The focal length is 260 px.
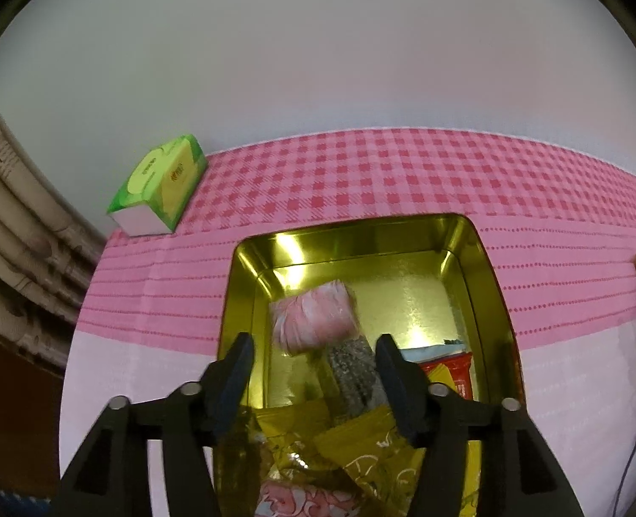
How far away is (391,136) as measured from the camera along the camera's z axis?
30.5 centimetres

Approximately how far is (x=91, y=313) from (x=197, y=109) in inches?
12.57

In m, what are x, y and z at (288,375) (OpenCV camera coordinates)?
(-0.021, 0.083, 0.172)

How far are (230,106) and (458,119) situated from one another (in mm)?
316

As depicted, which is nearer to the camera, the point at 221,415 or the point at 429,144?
the point at 221,415

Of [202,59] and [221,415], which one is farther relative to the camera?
[202,59]

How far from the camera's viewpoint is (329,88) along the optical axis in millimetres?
281

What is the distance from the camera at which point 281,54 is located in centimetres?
24.2

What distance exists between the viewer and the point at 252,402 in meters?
0.159

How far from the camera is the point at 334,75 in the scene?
265mm

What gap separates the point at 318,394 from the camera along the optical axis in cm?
16.1

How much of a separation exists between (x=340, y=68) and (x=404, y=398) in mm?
332

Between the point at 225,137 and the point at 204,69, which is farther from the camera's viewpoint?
the point at 225,137

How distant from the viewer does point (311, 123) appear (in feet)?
1.071

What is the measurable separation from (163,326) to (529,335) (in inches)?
12.77

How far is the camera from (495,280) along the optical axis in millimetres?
133

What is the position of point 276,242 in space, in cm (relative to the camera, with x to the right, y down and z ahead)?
(-3.1, -1.2, 19.0)

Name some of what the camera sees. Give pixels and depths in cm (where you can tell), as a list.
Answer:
- red packet (454, 369)
- pink packet (312, 318)
- dark speckled packet (353, 375): 12.7 cm
